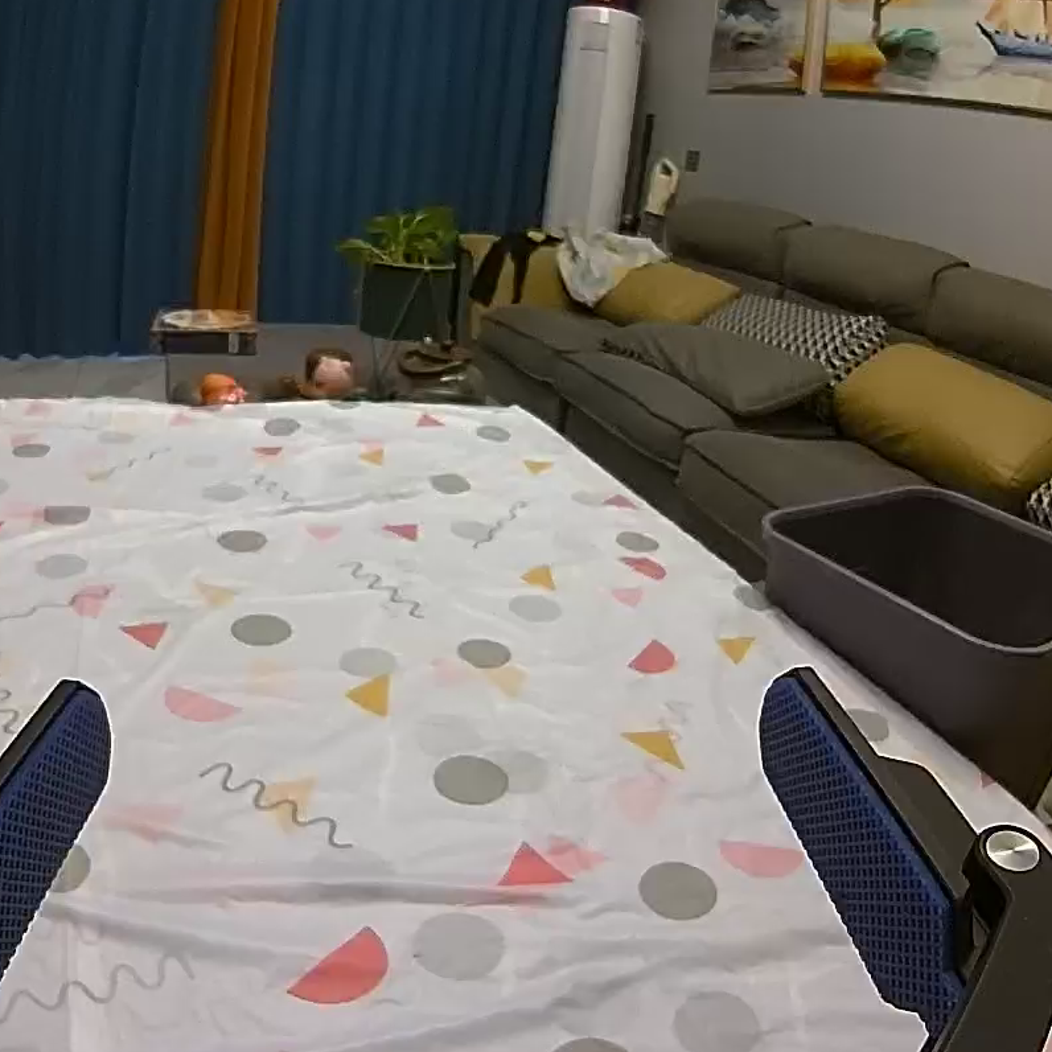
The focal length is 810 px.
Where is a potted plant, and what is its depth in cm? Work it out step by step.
Location: (405, 257)
Edges: (360, 284), (457, 268)
Size in the image = √((457 - 360)² + (284 - 268)²) = 98 px
True size ≈ 19.3 cm
Depth = focal length · true size / size in the image = 810 · 19.3 / 98 = 159.5 cm
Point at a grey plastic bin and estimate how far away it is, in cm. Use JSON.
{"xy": [1014, 621], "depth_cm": 50.6}
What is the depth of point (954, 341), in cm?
184.8
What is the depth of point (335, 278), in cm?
342.3
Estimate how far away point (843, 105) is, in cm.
237.6
